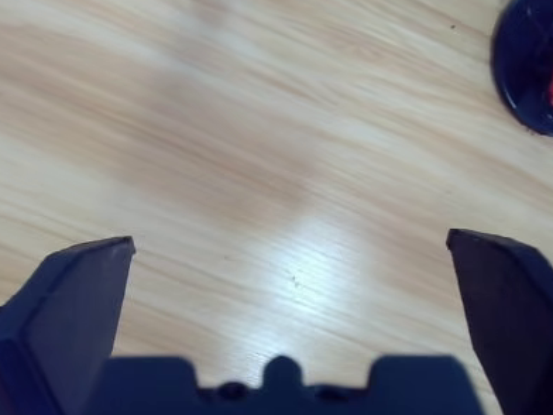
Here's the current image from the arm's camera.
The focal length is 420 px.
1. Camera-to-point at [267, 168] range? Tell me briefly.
About 0.293m from the camera.
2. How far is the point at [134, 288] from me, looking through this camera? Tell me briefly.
Around 0.291m.
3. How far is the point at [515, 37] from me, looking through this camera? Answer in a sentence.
I'd say 0.291m.
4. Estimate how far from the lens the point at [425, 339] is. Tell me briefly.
0.304m, roughly.
